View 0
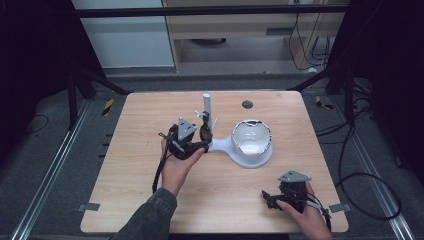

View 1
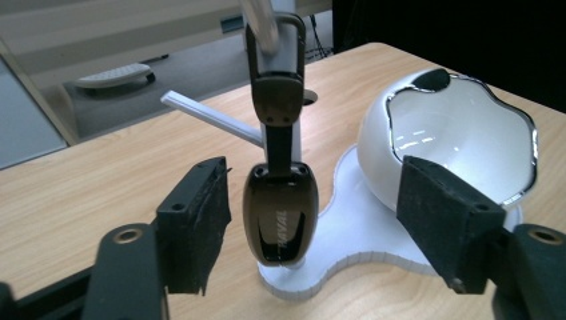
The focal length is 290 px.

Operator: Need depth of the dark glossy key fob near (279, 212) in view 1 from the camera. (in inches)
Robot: roughly 6.0 inches
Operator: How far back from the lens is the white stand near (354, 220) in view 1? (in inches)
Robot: roughly 10.0 inches
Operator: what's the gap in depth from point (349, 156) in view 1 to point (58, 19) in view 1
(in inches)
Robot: roughly 28.5 inches
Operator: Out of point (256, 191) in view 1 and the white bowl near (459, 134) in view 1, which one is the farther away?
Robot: the white bowl near (459, 134) in view 1
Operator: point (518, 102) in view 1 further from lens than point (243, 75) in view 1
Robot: no
